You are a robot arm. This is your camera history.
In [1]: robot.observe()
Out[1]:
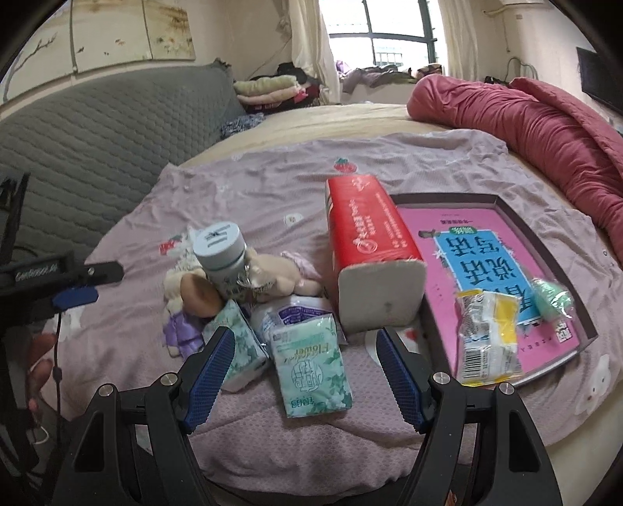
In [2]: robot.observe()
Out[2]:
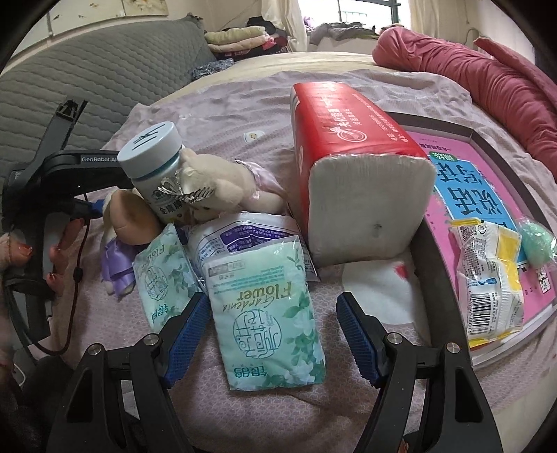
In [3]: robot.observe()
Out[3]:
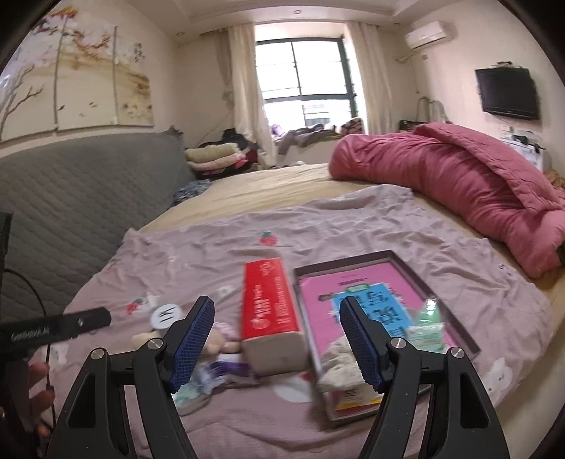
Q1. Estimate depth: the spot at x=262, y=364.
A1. It's about 25.0 centimeters away.

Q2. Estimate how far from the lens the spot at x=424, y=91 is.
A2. Around 211.2 centimeters.

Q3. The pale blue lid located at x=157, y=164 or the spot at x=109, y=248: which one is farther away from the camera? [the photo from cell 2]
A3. My answer is the spot at x=109, y=248.

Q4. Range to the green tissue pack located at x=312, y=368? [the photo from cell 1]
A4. I'd say 16.8 centimeters.

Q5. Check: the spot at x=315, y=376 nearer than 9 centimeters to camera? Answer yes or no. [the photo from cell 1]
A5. No

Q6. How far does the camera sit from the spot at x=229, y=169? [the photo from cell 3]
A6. Somewhere near 193.2 centimeters.

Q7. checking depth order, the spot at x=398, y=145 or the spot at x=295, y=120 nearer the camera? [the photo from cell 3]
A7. That's the spot at x=398, y=145.

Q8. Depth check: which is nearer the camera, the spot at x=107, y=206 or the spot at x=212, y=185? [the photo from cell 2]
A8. The spot at x=212, y=185 is closer to the camera.

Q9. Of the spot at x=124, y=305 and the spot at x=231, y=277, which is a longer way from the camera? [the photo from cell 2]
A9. The spot at x=124, y=305.

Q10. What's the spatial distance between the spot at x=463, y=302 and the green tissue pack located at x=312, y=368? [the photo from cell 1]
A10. Around 16.5 centimeters, point to point.

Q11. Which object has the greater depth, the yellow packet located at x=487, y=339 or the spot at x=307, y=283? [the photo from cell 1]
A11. I think the spot at x=307, y=283.

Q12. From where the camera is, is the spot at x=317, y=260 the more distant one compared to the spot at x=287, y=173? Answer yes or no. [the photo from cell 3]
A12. No

